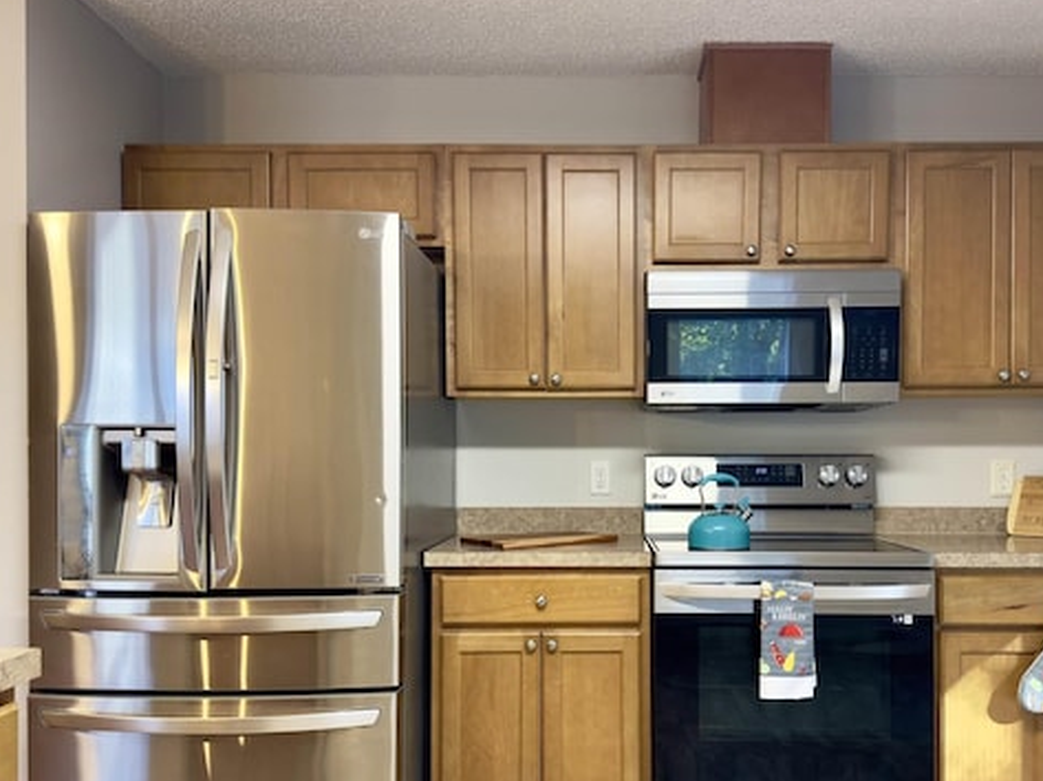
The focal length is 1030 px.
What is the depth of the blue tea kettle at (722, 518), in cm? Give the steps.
Opposite edges: (719, 471), (719, 551)
Actual size ≈ 22.6 cm
Size in pixels = 551 − 471 = 80 px
Distance from the camera = focal length × actual size / size in pixels = 1030 × 22.6 / 80 = 291.0 cm
